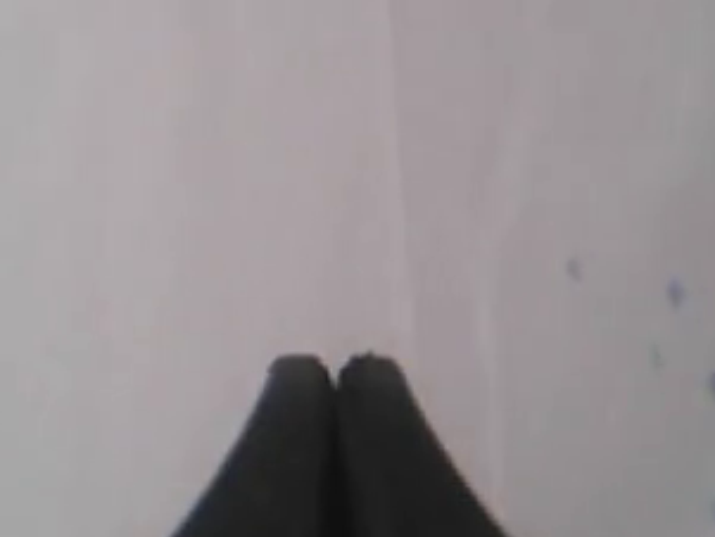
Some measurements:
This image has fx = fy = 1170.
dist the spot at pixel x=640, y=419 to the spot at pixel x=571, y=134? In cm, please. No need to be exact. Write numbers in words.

sixteen centimetres

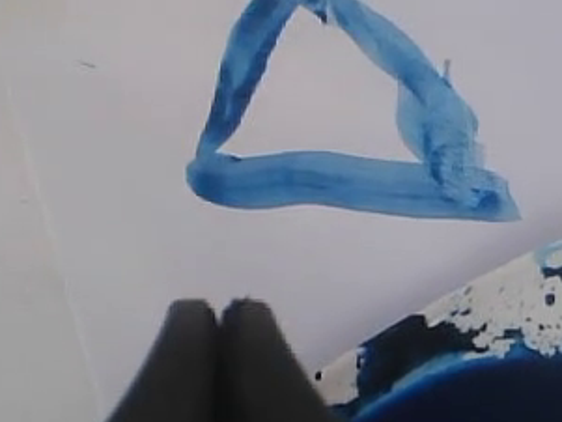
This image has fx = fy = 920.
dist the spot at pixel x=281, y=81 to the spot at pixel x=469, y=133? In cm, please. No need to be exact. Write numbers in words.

eight centimetres

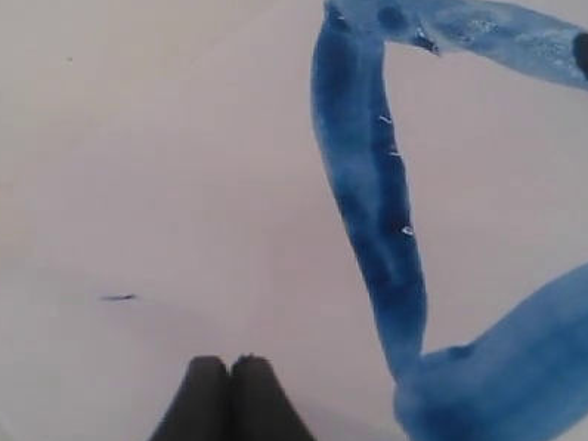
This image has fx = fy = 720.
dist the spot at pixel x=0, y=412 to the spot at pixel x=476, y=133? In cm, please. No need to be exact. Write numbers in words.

twelve centimetres

